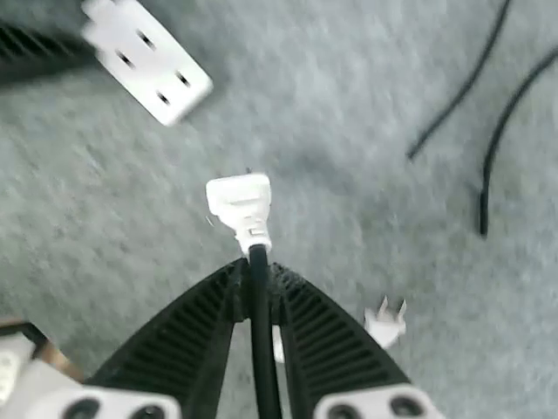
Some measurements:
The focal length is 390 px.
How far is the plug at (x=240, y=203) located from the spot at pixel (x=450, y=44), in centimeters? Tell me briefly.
The plug at (x=240, y=203) and the spot at pixel (x=450, y=44) are 14.3 centimeters apart.
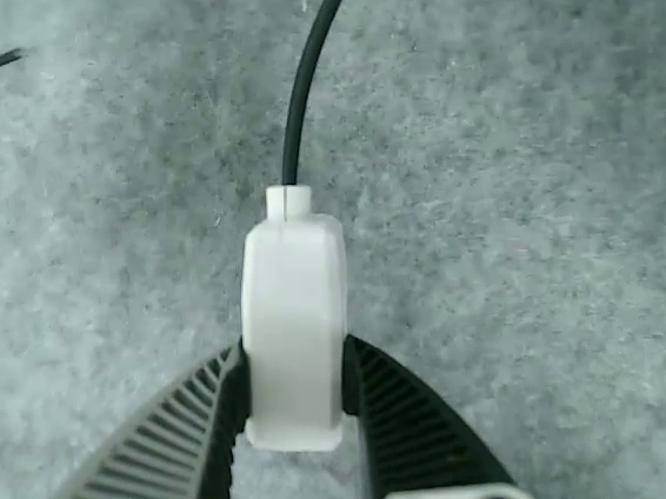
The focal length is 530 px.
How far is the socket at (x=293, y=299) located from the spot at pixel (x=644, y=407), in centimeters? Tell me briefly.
The socket at (x=293, y=299) and the spot at pixel (x=644, y=407) are 12.3 centimeters apart.
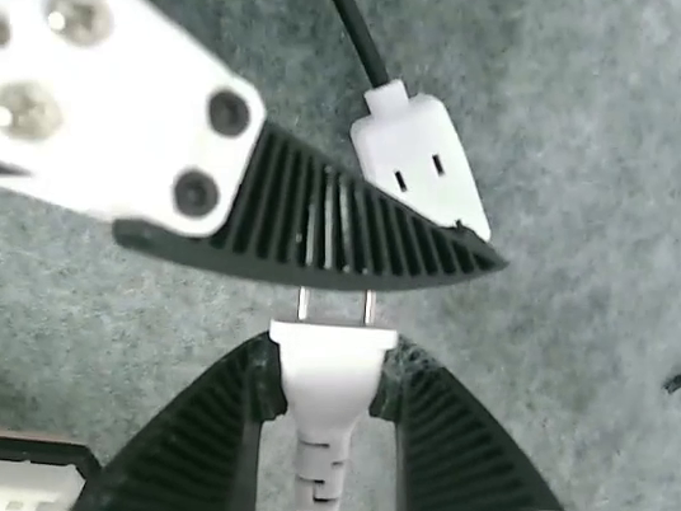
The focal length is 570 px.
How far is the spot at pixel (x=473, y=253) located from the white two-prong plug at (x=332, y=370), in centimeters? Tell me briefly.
The spot at pixel (x=473, y=253) and the white two-prong plug at (x=332, y=370) are 3.8 centimeters apart.
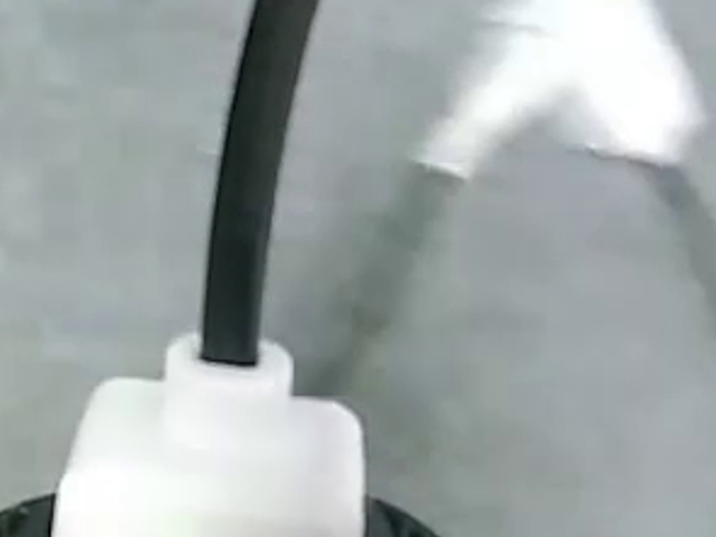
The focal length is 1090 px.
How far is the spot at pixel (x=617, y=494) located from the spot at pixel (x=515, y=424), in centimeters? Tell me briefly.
The spot at pixel (x=617, y=494) and the spot at pixel (x=515, y=424) are 5.1 centimeters apart.
